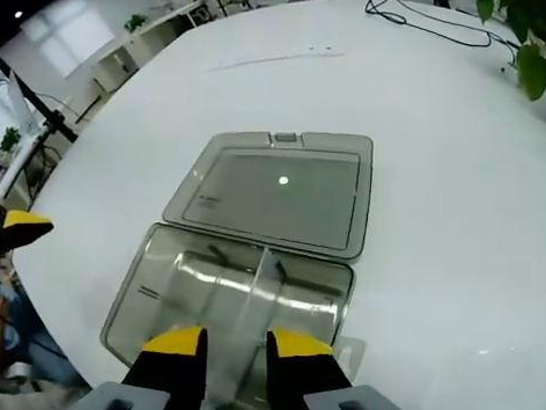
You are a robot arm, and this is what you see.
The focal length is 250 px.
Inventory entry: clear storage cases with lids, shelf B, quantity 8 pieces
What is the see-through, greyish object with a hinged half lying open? It is an open plastic case.
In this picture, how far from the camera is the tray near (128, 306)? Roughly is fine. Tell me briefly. 16 centimetres.
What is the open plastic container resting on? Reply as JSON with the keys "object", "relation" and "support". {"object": "plastic container", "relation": "on", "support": "white table"}
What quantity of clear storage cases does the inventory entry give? The entry gives a quantity of 8 pieces.
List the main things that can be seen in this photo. Clear plastic case, white table, black and yellow gripper fingers, black cable, green leaves
